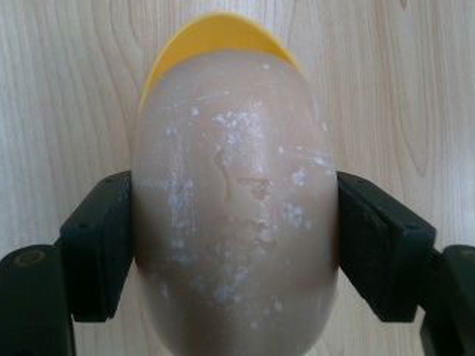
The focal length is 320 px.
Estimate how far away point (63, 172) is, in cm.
17.4
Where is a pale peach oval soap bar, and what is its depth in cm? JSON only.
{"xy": [235, 183], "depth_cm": 6.9}
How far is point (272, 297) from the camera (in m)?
0.07
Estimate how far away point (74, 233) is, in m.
0.06
